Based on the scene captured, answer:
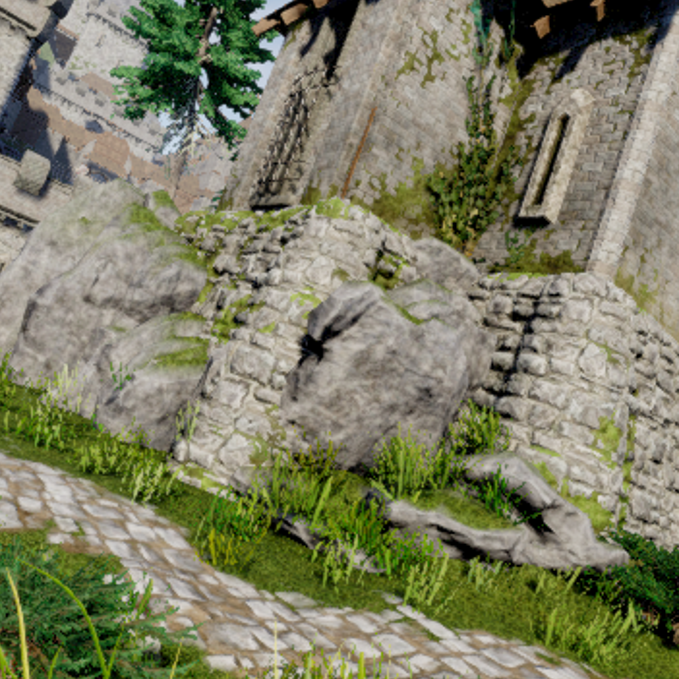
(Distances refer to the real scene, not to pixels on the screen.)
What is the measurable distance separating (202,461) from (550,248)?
23.3 feet

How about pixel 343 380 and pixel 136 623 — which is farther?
pixel 343 380

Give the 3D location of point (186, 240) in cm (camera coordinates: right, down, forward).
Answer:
(-375, -242, 1488)

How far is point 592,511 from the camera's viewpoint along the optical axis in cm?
858

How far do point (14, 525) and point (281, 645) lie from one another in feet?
7.88

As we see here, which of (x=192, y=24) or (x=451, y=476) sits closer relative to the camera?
(x=451, y=476)

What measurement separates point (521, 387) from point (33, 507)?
6.79 meters

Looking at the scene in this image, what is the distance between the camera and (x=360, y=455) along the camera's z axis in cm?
906

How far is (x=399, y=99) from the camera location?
11344 millimetres

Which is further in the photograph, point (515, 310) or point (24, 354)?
point (24, 354)

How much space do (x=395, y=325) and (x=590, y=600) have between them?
13.1 ft

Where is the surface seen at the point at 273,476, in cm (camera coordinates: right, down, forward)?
(-87, 177, 809)

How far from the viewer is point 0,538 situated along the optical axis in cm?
484

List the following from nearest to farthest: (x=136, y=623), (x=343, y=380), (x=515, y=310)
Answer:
(x=136, y=623)
(x=343, y=380)
(x=515, y=310)

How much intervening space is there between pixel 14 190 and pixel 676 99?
108ft

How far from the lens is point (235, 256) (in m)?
12.7

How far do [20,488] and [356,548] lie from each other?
141 inches

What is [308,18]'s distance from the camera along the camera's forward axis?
14924 mm

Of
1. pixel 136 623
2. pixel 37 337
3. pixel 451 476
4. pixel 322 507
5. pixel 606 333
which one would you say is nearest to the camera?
pixel 136 623

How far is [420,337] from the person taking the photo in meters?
8.86

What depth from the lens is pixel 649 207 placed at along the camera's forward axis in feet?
36.8

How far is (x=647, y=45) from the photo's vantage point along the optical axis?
11.1 metres

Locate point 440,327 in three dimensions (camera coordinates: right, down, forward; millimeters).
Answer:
(1423, -180, 8922)
